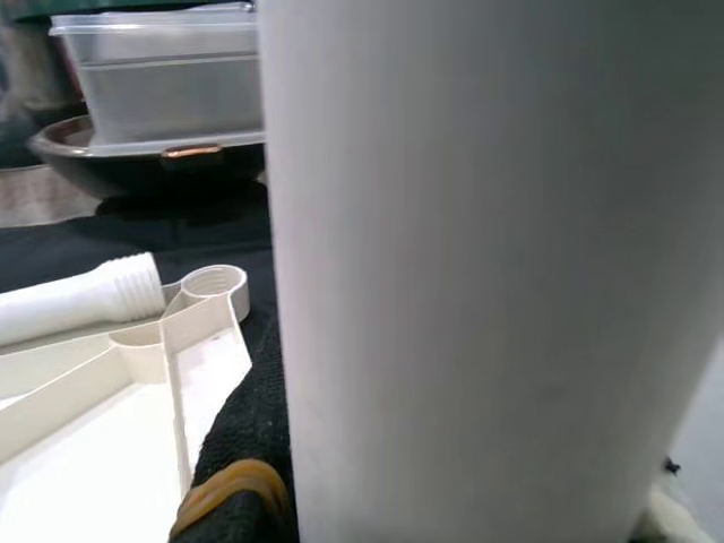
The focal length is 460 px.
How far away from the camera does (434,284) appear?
0.050m

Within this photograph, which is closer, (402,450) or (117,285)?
(402,450)

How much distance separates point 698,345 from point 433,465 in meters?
0.036

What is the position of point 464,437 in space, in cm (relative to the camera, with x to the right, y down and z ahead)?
(1.3, 2.2, 5.7)

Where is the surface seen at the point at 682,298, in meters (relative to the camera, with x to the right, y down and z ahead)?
(0.035, 0.004, 0.050)

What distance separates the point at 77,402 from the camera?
0.255 metres

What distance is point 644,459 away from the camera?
62mm

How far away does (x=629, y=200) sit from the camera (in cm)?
4.5

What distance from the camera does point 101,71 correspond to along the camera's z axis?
0.507m

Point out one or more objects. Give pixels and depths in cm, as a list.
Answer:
- leg (487,283): 4.9 cm

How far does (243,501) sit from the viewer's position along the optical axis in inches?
2.42

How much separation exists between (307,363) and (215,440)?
0.071 ft

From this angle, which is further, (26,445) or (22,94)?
(22,94)

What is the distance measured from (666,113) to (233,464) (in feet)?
0.222

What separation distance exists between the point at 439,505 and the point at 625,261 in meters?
0.040

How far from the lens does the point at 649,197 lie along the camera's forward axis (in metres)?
0.045

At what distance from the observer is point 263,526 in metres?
0.062

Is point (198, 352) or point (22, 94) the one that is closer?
point (198, 352)
